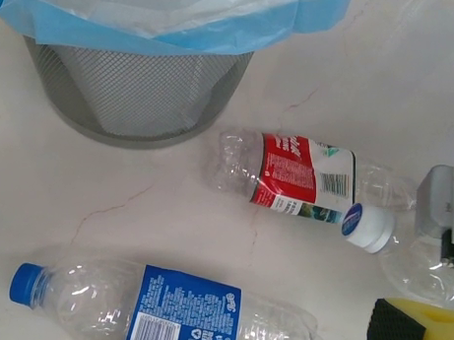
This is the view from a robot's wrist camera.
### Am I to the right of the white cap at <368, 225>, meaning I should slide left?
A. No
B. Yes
A

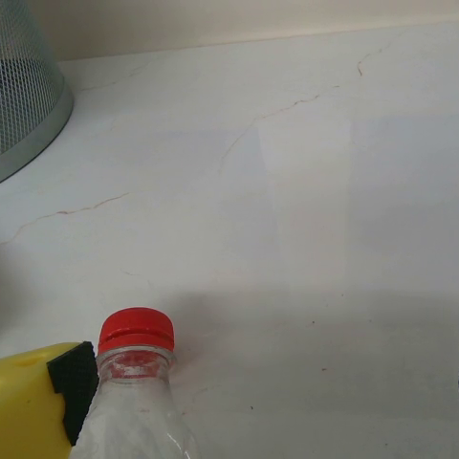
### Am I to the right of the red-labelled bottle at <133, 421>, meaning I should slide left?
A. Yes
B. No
A

